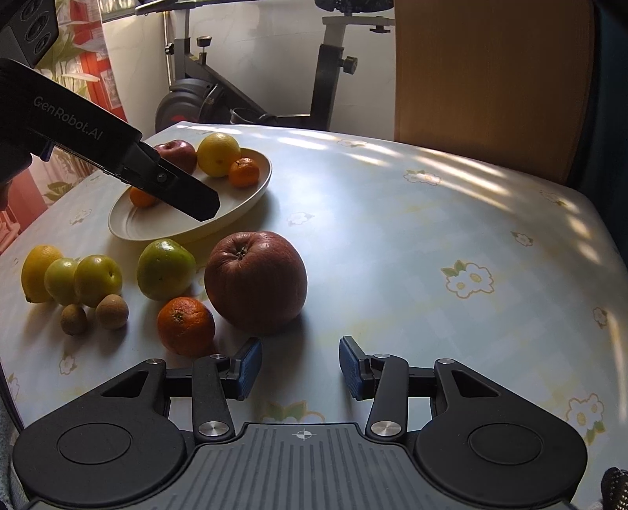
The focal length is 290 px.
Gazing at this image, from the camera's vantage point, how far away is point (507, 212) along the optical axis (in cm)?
26.0

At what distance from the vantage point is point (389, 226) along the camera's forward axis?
0.843 ft

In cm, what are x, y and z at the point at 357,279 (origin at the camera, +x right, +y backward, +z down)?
(4.2, -21.6, 0.4)

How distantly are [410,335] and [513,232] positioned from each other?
176 millimetres

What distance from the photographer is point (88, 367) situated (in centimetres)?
17.9

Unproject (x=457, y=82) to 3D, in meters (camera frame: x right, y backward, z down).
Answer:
(0.233, -0.319, -0.285)

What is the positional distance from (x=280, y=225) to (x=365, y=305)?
11.8 cm

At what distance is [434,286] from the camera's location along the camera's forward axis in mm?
203

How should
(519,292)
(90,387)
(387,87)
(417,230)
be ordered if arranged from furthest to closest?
(387,87) > (417,230) > (519,292) > (90,387)

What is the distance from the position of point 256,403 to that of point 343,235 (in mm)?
158

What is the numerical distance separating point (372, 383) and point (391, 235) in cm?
17.9

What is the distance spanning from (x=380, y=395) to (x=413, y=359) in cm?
10.8

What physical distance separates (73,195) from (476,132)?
0.72 meters

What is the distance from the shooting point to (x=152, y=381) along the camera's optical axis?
0.235 ft

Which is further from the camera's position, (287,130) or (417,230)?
(287,130)

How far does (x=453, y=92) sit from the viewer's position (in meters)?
0.33

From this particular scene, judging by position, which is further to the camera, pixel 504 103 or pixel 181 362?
pixel 504 103

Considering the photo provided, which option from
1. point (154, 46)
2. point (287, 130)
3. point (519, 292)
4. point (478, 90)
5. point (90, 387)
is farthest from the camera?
point (154, 46)

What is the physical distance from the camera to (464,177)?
1.032 feet

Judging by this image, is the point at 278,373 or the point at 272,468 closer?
the point at 272,468

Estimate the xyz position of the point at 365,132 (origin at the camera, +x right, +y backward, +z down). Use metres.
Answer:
(0.255, -1.037, -0.561)

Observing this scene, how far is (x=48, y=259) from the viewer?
21.7 centimetres

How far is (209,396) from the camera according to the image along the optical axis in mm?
70
